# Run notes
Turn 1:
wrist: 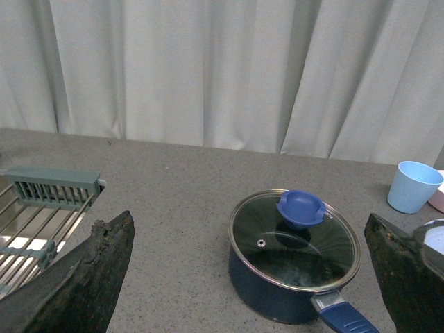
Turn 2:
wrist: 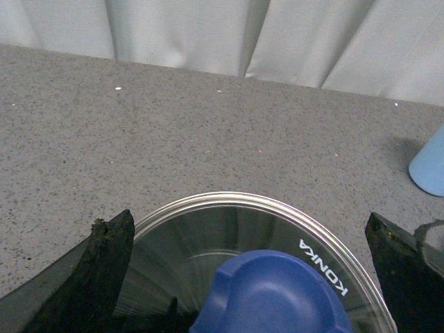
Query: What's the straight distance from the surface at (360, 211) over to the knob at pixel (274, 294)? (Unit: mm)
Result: 237mm.
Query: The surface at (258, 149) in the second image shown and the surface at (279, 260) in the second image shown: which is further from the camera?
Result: The surface at (258, 149) in the second image shown.
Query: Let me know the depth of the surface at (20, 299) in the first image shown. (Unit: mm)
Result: 60mm.
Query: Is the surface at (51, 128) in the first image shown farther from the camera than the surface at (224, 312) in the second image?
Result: Yes.
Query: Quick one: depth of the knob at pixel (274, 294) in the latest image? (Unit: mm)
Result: 105mm.
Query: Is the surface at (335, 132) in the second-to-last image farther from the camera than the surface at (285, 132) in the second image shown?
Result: Yes.
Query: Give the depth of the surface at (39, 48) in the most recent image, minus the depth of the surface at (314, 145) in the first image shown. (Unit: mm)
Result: -301mm.
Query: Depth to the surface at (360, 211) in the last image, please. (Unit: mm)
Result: 301mm.
